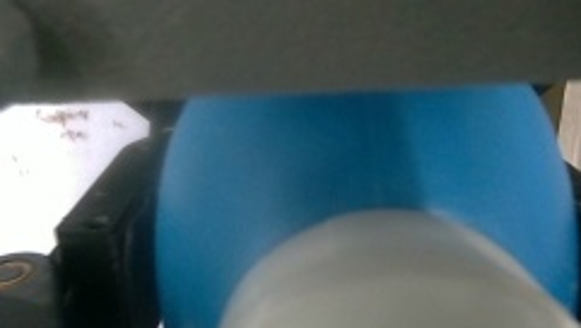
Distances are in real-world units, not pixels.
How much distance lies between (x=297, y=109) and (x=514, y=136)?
0.031m

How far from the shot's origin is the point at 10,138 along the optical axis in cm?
29.6

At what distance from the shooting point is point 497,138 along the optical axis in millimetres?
71

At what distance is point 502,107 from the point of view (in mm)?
74

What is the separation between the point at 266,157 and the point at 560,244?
0.042 meters

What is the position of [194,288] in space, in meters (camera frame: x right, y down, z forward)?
(-0.013, 0.016, 0.070)

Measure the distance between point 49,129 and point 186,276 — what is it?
26.0cm

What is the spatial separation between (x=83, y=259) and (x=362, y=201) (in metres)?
0.039

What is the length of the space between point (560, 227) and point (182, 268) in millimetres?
53

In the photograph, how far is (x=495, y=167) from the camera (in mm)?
69

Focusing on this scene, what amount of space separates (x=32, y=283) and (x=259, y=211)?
0.102 ft

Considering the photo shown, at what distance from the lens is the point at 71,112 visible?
0.295 meters

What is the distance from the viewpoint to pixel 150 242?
0.267ft

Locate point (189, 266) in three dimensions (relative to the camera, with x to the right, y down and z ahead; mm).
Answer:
(-14, 14, 71)

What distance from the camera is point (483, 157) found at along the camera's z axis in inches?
2.71

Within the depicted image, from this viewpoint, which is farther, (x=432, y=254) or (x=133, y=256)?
(x=133, y=256)

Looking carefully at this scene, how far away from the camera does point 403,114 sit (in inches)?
2.65

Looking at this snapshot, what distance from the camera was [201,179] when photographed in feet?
0.238

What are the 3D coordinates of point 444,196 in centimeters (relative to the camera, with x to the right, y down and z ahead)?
(1.9, 0.4, 6.5)
